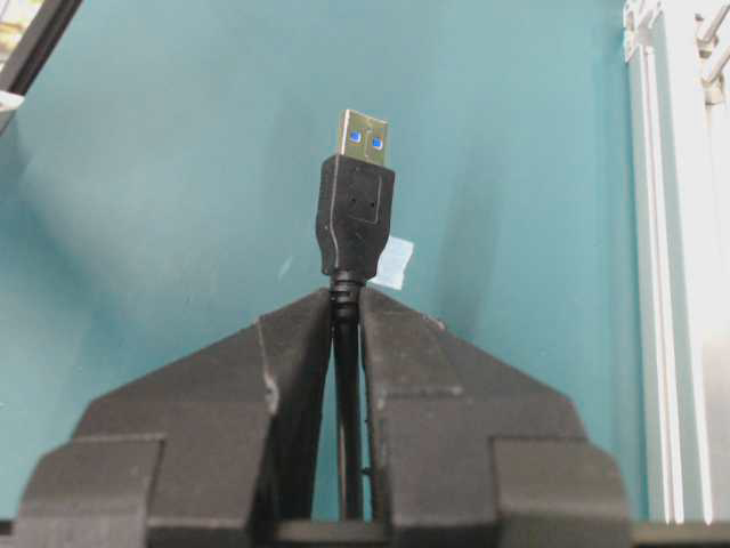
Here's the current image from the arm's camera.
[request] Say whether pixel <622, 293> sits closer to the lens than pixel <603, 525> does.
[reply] No
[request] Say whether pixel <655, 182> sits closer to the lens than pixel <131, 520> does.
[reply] No
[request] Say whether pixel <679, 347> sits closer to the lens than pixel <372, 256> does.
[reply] No
